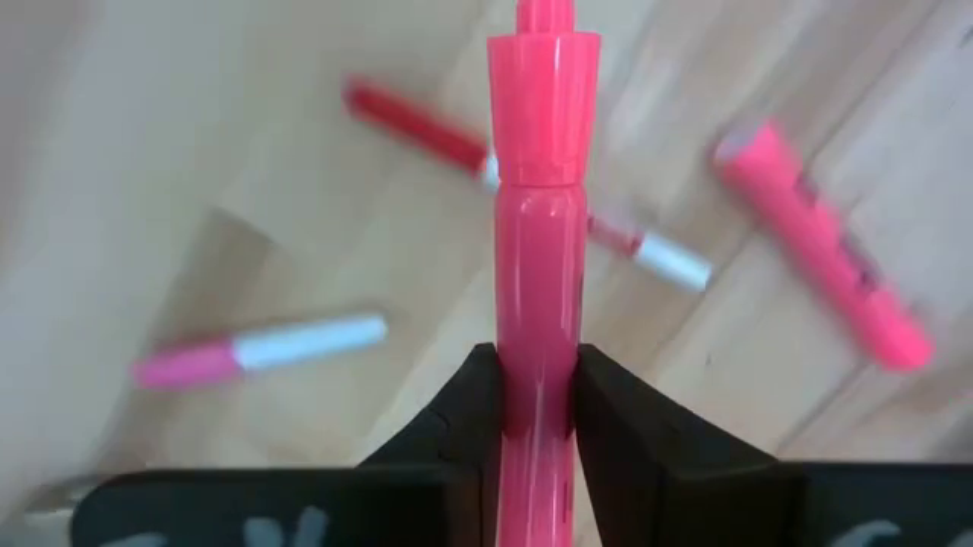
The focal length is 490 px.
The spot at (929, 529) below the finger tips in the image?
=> Yes.
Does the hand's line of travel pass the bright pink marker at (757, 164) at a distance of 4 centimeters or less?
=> No.
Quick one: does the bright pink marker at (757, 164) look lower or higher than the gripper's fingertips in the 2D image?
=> The bright pink marker at (757, 164) is higher in the 2D image.
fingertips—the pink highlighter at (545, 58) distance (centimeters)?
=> I estimate 6.2 centimeters.
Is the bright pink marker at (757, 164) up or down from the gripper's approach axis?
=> Move the gripper up.
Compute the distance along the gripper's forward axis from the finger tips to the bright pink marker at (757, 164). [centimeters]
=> Still 6.2 centimeters.
